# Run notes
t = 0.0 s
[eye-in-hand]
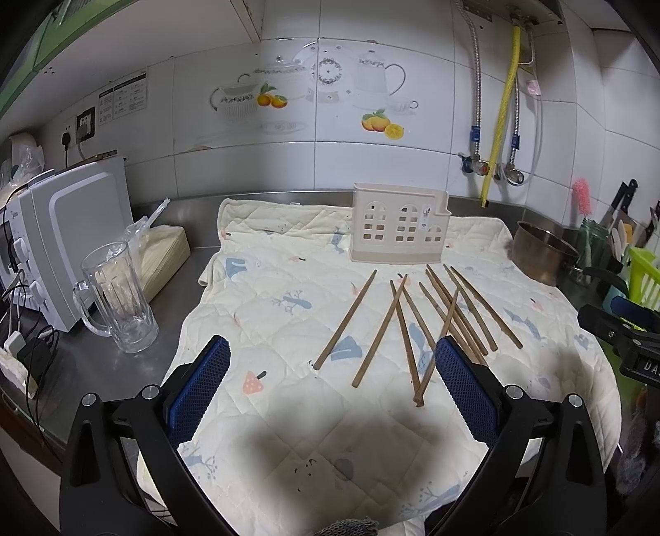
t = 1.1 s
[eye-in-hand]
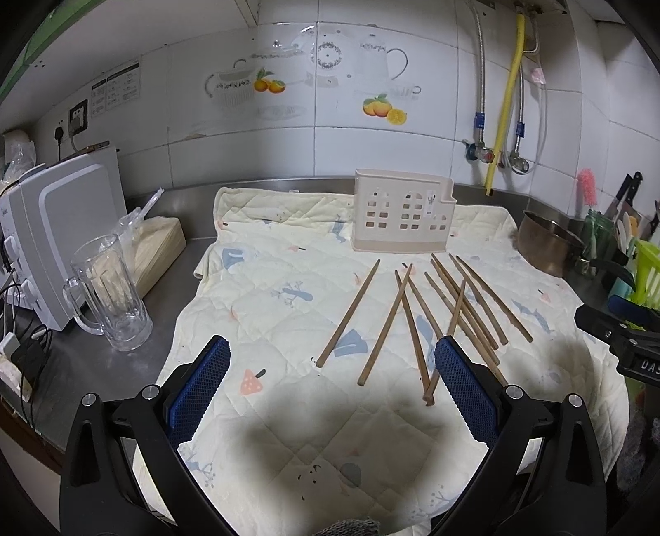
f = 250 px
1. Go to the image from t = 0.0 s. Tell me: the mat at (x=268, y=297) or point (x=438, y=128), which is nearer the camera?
the mat at (x=268, y=297)
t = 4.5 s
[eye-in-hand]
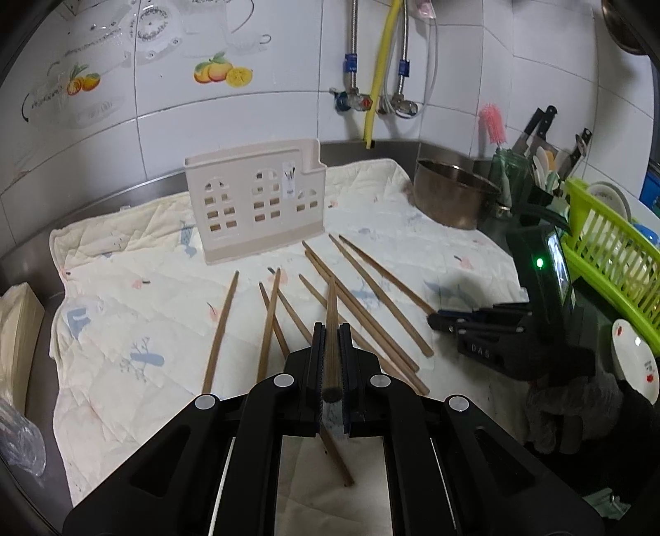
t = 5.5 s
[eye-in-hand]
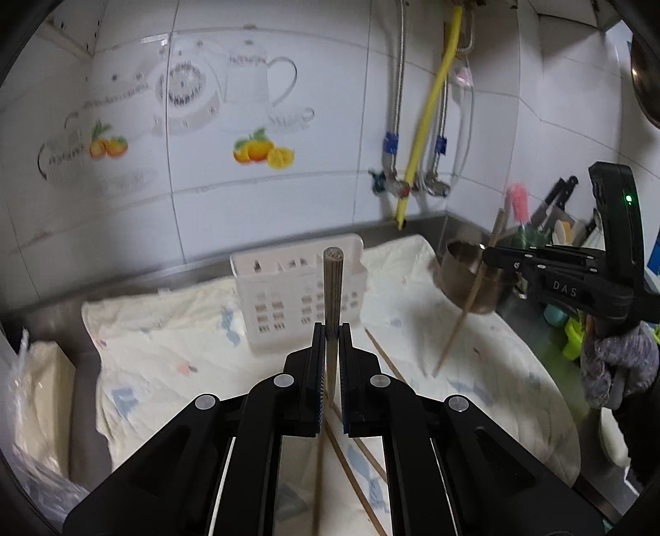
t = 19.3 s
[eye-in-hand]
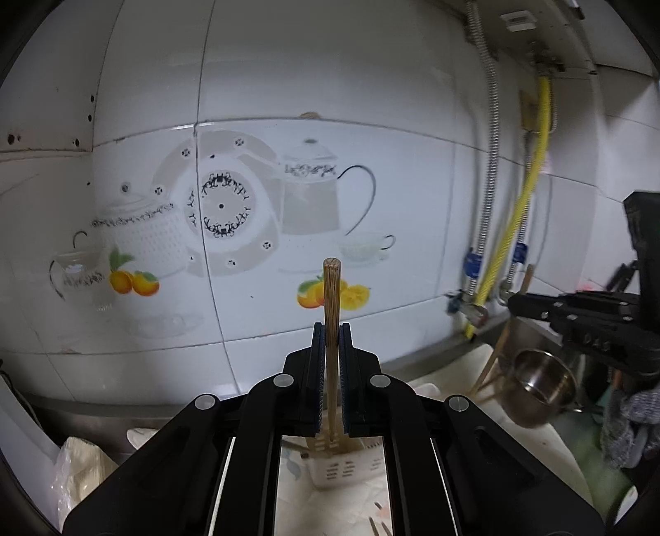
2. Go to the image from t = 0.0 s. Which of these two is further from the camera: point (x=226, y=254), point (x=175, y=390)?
point (x=226, y=254)
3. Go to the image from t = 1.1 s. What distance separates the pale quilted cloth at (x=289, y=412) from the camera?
7.8 inches
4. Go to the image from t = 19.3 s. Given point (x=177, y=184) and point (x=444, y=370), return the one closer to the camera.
point (x=177, y=184)
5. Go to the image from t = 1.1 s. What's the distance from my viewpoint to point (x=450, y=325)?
11.7 inches
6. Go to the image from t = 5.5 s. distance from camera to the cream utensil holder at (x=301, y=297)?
13.0 inches
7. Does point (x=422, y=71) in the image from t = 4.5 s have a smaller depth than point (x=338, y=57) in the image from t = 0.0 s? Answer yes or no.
no
